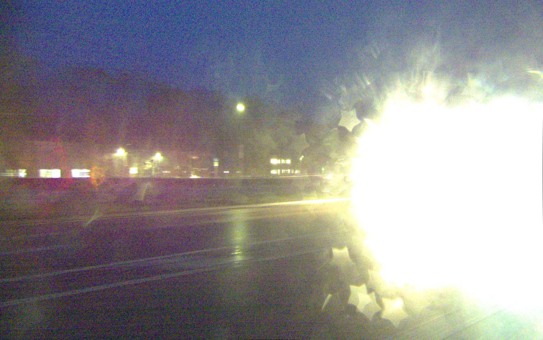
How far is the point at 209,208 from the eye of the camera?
1091 centimetres

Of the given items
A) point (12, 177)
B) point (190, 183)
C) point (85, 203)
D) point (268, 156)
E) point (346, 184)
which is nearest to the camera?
point (85, 203)

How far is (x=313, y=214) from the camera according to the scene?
962cm

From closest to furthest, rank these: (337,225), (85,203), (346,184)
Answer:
(337,225)
(85,203)
(346,184)

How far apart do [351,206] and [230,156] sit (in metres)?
40.0

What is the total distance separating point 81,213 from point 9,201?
7.32 ft

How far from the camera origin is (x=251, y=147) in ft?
174

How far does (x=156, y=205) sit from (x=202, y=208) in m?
1.64

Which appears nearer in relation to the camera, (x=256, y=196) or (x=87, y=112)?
(x=256, y=196)

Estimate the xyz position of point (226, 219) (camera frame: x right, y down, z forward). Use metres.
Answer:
(-1.46, 1.40, 8.68)

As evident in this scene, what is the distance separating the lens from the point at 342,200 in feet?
48.7

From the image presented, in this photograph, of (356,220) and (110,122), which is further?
(110,122)

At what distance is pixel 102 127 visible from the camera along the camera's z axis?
38673 millimetres

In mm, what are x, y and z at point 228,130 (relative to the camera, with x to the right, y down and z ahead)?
(-10194, -8903, 62342)

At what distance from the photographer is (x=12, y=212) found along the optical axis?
315 inches

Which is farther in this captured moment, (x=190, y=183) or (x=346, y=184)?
(x=346, y=184)

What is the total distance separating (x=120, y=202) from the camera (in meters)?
10.1

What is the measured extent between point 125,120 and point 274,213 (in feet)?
117

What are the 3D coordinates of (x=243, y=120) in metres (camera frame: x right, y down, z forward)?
(-5.85, -9.74, 54.81)

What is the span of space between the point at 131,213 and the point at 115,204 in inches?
39.8

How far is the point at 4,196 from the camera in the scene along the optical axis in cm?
898

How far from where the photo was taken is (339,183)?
2039cm

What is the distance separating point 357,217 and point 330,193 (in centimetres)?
627
